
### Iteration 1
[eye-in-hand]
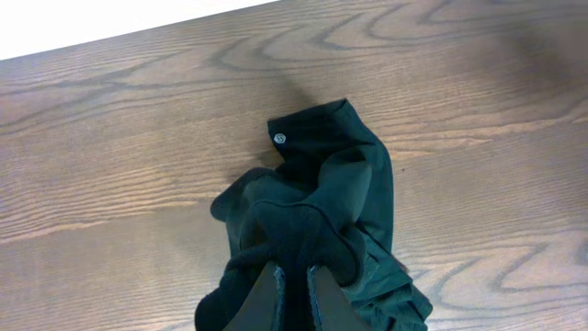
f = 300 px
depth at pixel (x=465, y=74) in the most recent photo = 527 mm

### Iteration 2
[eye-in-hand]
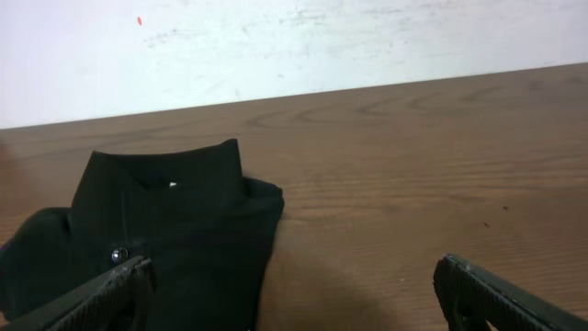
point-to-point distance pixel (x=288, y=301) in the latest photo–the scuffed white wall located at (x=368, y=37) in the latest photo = 494 mm
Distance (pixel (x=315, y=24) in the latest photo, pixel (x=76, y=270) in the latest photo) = 504 mm
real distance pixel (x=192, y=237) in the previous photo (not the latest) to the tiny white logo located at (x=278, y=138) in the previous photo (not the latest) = 220 mm
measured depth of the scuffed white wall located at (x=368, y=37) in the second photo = 563 mm
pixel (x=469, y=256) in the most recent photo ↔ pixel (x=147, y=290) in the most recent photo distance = 282 mm
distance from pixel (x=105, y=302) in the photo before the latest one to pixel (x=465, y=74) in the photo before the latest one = 726 mm
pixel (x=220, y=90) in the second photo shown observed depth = 594 mm
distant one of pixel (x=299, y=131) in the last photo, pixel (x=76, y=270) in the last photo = pixel (x=299, y=131) in the last photo
